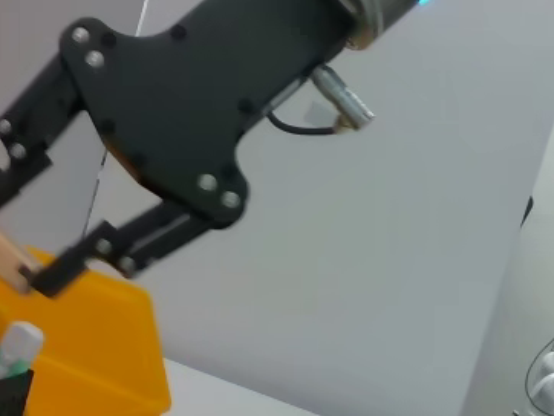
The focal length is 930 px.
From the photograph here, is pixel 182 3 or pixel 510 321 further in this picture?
pixel 510 321

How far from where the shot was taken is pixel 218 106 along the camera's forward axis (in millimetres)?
345

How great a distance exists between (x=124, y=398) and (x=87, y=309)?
0.191ft

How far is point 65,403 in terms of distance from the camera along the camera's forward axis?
55.8cm

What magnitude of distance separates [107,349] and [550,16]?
501mm

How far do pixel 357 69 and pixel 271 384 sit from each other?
306 mm

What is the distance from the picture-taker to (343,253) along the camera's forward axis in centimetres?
86.3

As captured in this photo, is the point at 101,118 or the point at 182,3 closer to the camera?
the point at 101,118

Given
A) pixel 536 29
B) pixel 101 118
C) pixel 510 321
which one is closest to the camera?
pixel 101 118

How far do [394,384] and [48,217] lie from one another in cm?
35.1

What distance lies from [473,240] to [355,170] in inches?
4.89

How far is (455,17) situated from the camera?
0.839 m

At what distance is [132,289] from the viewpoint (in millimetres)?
556

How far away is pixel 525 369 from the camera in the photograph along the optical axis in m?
2.483

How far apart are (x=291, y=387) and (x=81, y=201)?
0.268 meters

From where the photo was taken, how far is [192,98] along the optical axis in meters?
0.343

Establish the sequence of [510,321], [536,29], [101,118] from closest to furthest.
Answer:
[101,118] < [536,29] < [510,321]

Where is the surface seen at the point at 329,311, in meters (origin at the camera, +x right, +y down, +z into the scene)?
(0.049, 0.097, 0.867)

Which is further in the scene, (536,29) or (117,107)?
(536,29)

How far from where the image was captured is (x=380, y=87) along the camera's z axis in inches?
33.60

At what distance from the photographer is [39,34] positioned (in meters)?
0.743

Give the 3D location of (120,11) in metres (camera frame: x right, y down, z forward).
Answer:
(-0.142, -0.179, 0.856)

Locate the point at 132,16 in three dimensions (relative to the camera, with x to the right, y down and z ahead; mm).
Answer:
(-135, -179, 878)
